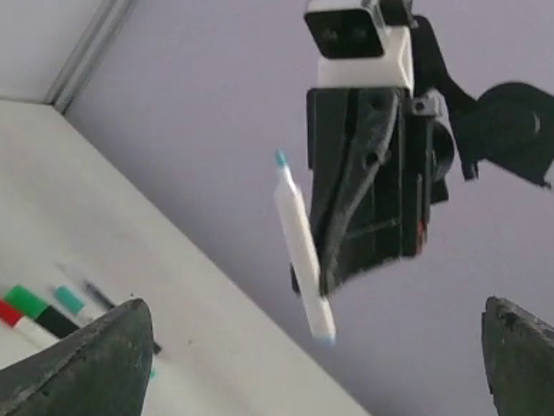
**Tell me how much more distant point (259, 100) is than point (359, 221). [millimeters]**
About 521 mm

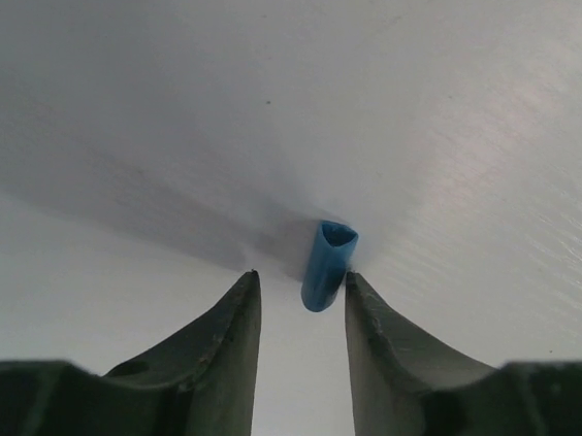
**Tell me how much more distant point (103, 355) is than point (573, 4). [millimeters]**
About 114 mm

